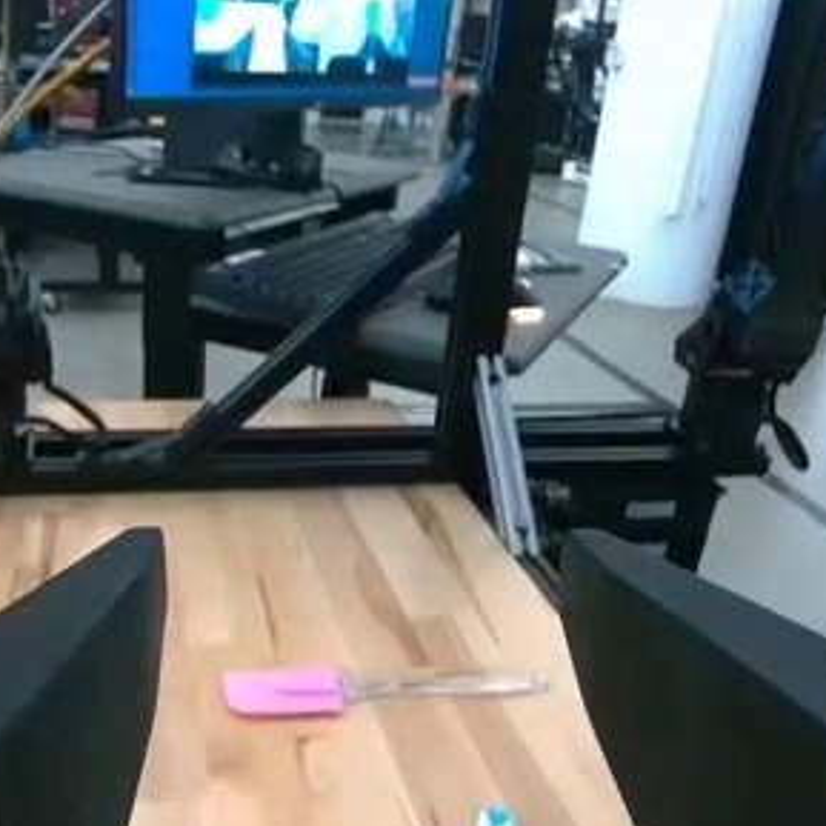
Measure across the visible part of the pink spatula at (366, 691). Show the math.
Physical size ≈ 17.3 cm
Edge pixels: (224, 691), (544, 691)
Apparent size = 544 - 224 = 320 px
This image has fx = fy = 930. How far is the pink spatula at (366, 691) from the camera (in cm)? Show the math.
Depth = focal length × physical size / apparent size = 930 × 17.3 / 320 = 50.3 cm
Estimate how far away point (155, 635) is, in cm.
9.9
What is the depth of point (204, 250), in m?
0.954
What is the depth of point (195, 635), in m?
0.527
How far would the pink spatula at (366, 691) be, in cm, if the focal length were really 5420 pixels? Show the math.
Depth = focal length × physical size / apparent size = 5420 × 17.3 / 320 = 293.0 cm
